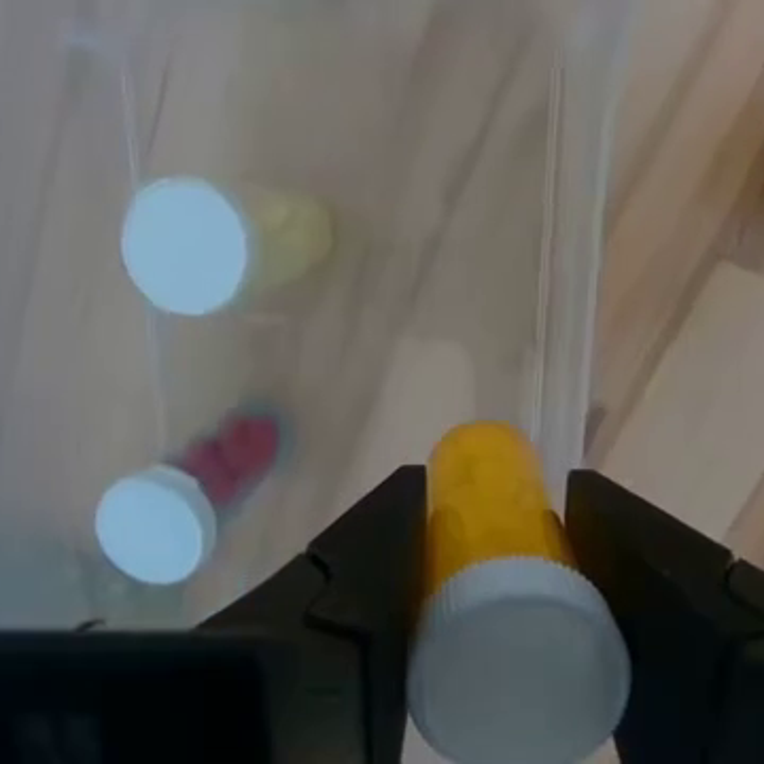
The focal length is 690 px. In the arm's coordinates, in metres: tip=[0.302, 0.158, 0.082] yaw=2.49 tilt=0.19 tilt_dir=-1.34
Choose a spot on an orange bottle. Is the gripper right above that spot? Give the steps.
Orange bottle: at (493, 563)
Going straight down, the gripper lands at: (510, 508)
Offset right in the image: about 0.001 m
Offset up in the image: about 0.008 m (as if seen from straight overhead; perspective puts the point's pixel below the landing spot)
Image right, in the arm's axes = (cos(yaw), sin(yaw)) = (cos(2.49), sin(2.49)) = (-0.795, 0.606)
Image up, in the arm's axes = (-sin(yaw), cos(yaw)) = (-0.606, -0.795)
Move = offset right * image right + offset up * image up = 0.001 * (-0.795, 0.606) + 0.008 * (-0.606, -0.795) = (-0.006, -0.006) m
Goal = tip + move = (0.302, 0.158) + (-0.006, -0.006) = (0.296, 0.152) m
Length of the move = sqrt((-0.006)^2 + (-0.006)^2) = 0.008 m
Lined up (within 0.02 m)? 0.008 < 0.02, so yes
